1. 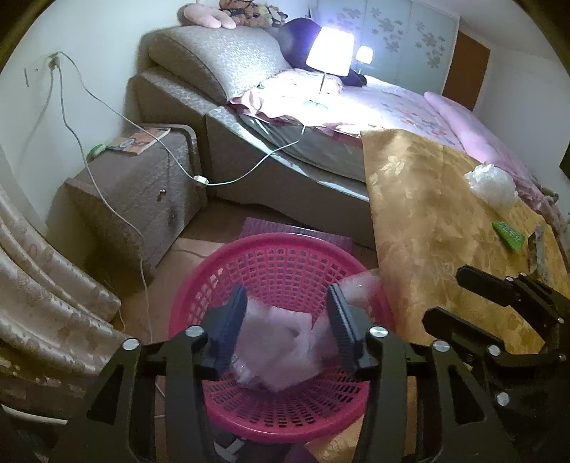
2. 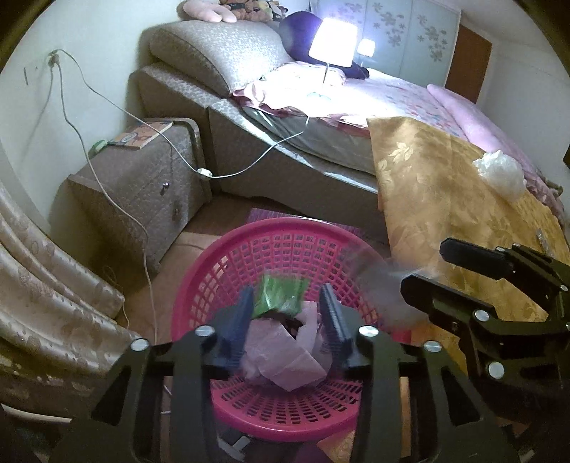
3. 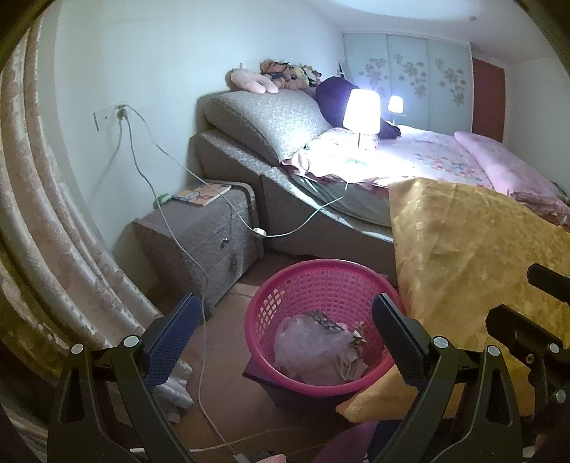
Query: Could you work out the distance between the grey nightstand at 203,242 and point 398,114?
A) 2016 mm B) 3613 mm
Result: B) 3613 mm
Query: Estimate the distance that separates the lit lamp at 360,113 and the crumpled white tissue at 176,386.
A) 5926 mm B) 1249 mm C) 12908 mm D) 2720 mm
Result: B) 1249 mm
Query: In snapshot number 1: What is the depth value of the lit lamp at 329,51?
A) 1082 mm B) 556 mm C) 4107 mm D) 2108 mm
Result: B) 556 mm
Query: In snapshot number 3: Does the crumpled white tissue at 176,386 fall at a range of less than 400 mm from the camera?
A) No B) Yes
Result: A) No
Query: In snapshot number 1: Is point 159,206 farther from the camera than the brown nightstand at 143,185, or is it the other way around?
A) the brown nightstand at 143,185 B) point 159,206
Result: B) point 159,206
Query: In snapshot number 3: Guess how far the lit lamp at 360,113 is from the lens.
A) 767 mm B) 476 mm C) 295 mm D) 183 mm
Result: A) 767 mm
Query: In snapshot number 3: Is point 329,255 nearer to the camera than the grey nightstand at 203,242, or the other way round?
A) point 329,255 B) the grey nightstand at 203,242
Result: B) the grey nightstand at 203,242
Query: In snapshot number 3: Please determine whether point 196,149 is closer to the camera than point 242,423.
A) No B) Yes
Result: A) No
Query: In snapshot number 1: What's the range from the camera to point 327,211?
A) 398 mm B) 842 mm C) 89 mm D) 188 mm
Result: B) 842 mm
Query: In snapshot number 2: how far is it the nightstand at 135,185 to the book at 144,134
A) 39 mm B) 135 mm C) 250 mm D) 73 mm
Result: C) 250 mm
